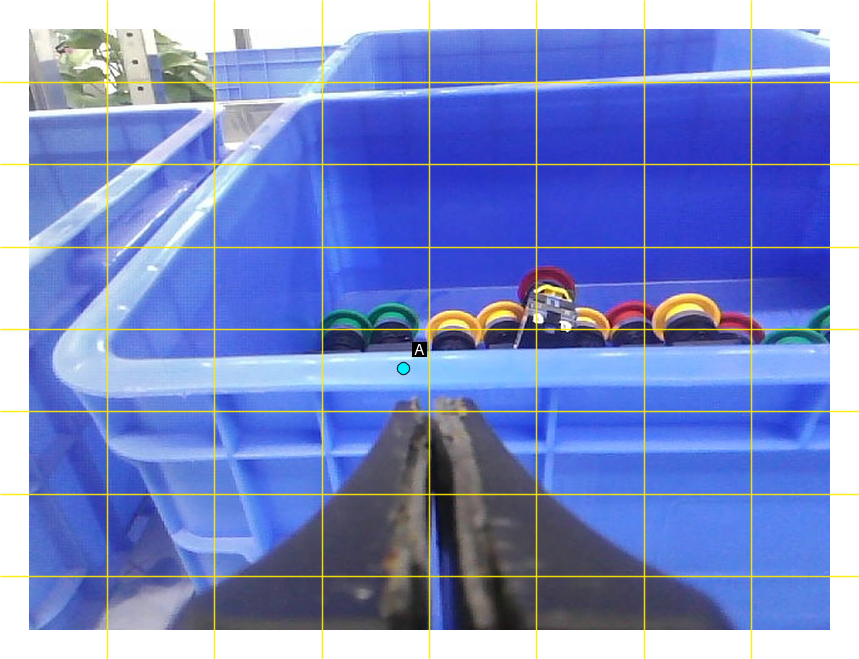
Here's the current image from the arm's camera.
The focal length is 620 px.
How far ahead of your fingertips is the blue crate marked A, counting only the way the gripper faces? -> Approximately 5.6 cm
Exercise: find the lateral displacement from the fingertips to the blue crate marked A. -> 0.6 cm left
